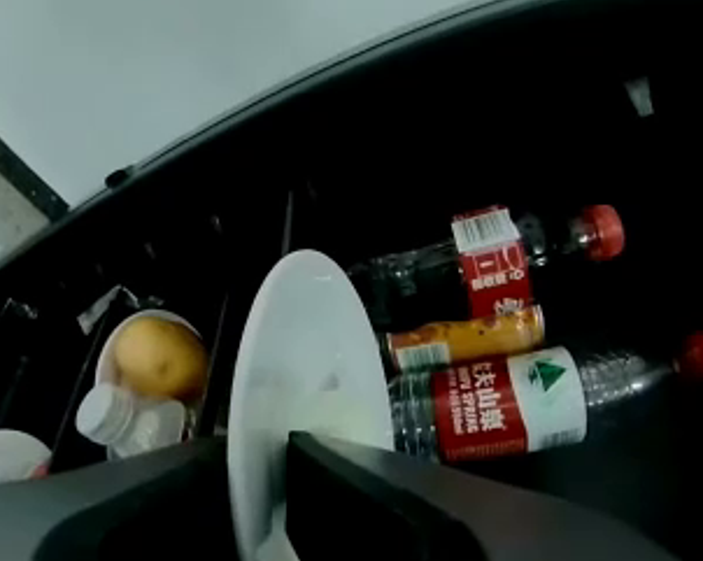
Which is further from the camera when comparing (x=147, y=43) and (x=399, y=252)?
(x=147, y=43)

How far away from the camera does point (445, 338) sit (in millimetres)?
250

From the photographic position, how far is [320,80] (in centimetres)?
16.1

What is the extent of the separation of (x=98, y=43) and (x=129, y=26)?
5.7 centimetres

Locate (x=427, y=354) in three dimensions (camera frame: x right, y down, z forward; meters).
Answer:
(0.055, 0.053, 0.254)

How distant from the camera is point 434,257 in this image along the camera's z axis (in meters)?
0.191

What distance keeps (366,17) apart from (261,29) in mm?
130

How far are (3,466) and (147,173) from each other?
1.231ft

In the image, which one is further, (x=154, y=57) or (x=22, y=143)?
(x=22, y=143)

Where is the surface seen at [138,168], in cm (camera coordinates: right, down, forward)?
(-14.3, -7.8, 20.4)

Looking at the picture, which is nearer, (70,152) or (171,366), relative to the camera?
(171,366)

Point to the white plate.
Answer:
[308,348]

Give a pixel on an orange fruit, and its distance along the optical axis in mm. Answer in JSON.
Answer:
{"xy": [152, 359], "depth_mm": 232}

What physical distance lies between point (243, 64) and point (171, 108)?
0.437 feet

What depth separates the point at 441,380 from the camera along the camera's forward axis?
0.227m

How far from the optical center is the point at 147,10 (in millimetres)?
331

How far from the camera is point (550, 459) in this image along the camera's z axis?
9.88 inches

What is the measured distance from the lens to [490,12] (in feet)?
0.455

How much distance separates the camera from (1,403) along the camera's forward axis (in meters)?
0.384
